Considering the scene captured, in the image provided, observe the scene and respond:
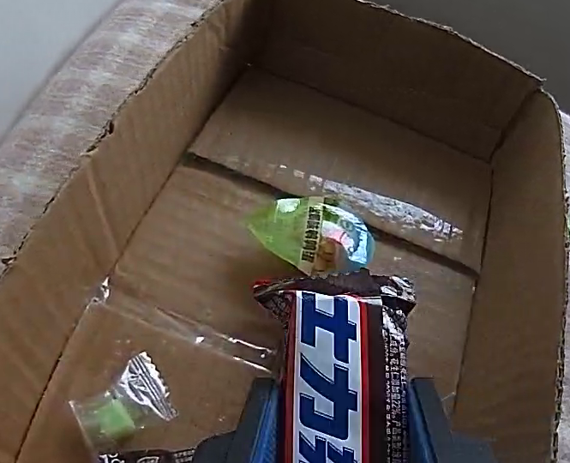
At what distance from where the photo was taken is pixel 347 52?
0.890ft

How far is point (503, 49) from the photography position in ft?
2.260

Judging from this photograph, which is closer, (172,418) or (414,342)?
(172,418)

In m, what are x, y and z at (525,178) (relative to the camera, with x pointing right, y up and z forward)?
(0.117, 0.027, 0.238)

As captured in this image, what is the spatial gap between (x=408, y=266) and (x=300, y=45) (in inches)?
5.24

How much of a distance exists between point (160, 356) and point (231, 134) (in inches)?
4.65

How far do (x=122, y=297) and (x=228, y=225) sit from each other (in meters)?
0.057

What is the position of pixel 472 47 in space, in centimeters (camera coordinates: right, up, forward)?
(9.4, 9.5, 24.6)

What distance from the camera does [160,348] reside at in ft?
0.640

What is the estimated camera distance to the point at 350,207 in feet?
0.815

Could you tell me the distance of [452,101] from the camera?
0.885 ft

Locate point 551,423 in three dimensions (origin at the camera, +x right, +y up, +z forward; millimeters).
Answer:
(83, -61, 143)

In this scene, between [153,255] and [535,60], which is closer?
[153,255]

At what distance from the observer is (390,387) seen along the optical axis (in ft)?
0.364

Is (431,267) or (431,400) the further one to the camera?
(431,267)

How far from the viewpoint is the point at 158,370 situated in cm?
18.9

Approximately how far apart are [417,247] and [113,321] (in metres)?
0.141

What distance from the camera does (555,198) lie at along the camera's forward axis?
0.670 feet

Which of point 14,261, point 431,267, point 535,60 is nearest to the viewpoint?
point 14,261

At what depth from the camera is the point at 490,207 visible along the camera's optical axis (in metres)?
0.264

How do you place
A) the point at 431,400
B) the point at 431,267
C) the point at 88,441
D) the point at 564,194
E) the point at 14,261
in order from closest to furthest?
the point at 431,400 < the point at 14,261 < the point at 88,441 < the point at 564,194 < the point at 431,267

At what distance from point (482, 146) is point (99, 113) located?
0.210 m

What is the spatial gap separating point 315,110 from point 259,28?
55mm
